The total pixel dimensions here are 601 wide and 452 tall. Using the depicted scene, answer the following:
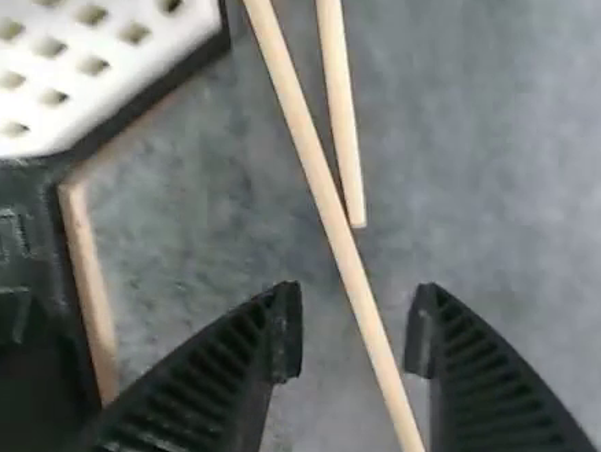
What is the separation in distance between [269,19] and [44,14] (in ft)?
0.15

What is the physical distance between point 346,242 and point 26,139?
0.07m

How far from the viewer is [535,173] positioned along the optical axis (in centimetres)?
14.5

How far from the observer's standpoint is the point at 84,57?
12.8cm

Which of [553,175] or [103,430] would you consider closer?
[103,430]

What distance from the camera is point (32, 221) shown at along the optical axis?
0.15 m

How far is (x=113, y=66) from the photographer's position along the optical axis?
0.13 metres

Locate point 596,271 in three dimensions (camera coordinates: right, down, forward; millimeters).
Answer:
(74, 11, 151)

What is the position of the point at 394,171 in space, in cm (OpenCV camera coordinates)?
(2.2, -1.3, 14.5)

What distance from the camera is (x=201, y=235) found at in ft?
0.49

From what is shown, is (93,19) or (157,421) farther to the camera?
(93,19)

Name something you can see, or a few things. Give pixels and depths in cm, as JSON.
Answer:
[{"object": "long chopstick", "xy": [313, 169], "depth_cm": 14.6}, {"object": "shorter chopstick", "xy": [332, 52], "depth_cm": 13.8}]

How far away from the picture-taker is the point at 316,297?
0.504 feet

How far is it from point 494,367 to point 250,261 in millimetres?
69

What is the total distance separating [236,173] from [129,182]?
2.5 cm

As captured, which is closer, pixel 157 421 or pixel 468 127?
pixel 157 421

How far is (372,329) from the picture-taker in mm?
154

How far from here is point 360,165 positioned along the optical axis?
0.14 m
